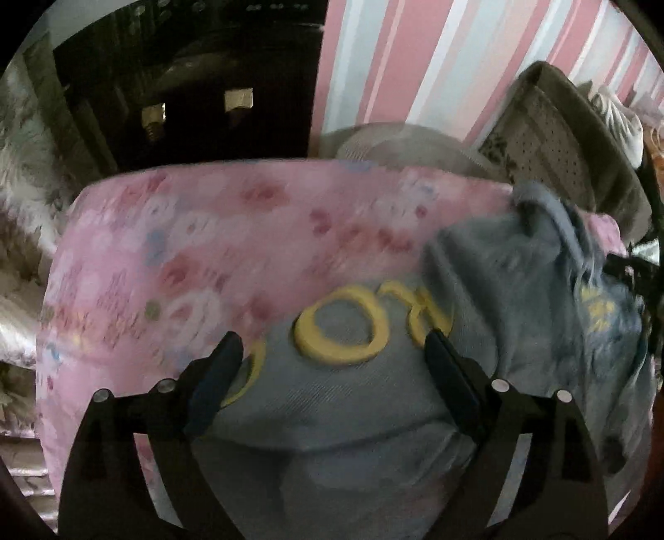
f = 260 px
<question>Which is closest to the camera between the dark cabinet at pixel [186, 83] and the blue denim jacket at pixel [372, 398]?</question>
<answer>The blue denim jacket is closer.</answer>
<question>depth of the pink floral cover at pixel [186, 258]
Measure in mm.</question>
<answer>The camera is 156 mm from the pink floral cover at pixel [186, 258].</answer>
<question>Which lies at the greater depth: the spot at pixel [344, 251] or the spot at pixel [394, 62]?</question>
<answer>Probably the spot at pixel [394, 62].</answer>
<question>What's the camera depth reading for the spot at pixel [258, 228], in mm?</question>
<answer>Maybe 176 mm.</answer>
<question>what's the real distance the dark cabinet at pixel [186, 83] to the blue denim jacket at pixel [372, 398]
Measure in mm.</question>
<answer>Somewhere around 390 mm.</answer>
